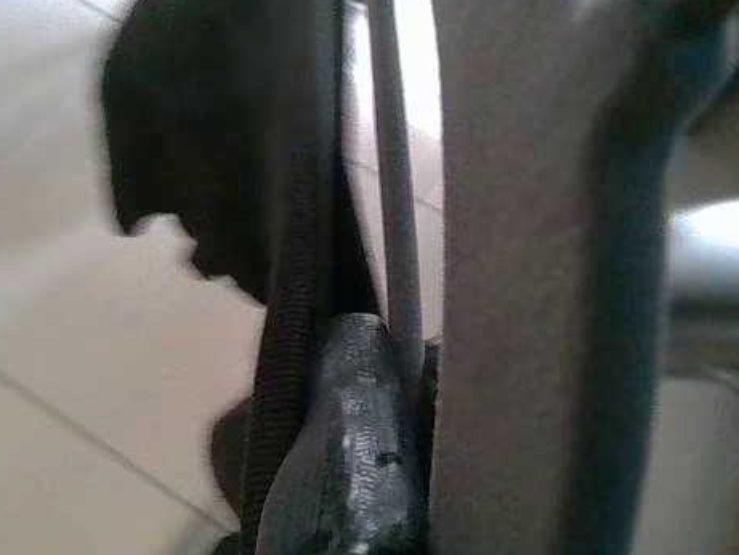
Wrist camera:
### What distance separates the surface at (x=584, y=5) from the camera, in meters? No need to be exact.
0.07 m from the camera.

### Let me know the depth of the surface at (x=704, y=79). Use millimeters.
63 mm, roughly.

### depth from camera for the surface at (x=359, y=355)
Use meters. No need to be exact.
0.08 m.

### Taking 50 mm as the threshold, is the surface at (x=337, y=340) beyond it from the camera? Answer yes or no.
Yes

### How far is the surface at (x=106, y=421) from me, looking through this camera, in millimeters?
814 mm.

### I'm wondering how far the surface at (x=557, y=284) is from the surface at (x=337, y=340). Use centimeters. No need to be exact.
They're about 3 cm apart.

